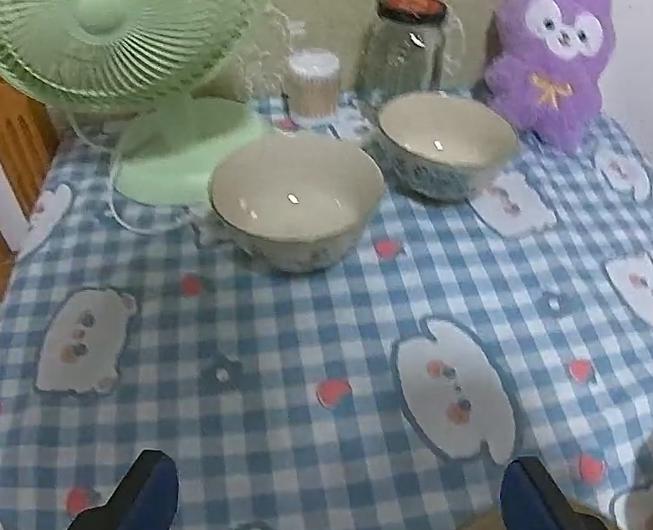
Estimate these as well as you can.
Out of the spot at [94, 468] and the spot at [605, 156], which is closer in?
That's the spot at [94, 468].
Given 220 millimetres, is the spot at [379, 428] nearer the camera than that?
no
distance from the spot at [379, 428] to the spot at [605, 156]?
Somewhere around 439 millimetres.
